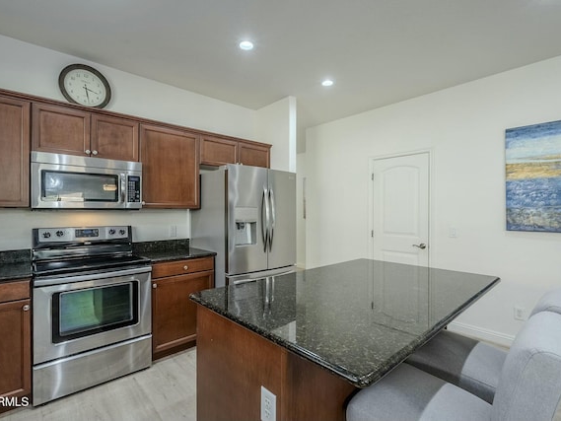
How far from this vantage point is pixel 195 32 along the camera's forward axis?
2247 millimetres

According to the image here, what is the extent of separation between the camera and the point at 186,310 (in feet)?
8.75

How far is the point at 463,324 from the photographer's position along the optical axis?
322 cm

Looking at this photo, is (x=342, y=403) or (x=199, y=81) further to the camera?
(x=199, y=81)

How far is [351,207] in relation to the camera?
419 cm

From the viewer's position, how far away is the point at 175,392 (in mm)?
2119

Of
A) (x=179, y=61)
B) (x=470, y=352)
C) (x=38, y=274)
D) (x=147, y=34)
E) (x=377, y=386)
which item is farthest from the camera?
(x=179, y=61)

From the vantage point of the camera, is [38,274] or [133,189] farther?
[133,189]

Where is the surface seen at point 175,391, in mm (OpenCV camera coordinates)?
(-779, 1336, 2130)

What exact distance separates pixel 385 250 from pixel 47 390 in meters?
3.56

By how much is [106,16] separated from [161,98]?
113cm

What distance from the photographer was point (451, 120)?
10.8ft

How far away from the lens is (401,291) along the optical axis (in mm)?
1585

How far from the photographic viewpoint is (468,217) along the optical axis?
3161mm

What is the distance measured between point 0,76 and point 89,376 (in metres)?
2.45

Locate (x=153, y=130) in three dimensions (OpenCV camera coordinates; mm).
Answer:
(-1213, -759, 2748)

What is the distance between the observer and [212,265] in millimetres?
2870

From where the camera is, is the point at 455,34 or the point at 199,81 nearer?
the point at 455,34

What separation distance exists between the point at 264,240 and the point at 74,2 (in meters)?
2.39

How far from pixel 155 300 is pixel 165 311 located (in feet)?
0.47

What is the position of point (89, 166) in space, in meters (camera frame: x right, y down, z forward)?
(-1.57, -0.36, 2.35)

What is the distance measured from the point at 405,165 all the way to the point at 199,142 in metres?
2.48

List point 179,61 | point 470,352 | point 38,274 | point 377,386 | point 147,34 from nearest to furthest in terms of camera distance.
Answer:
point 377,386 → point 470,352 → point 38,274 → point 147,34 → point 179,61
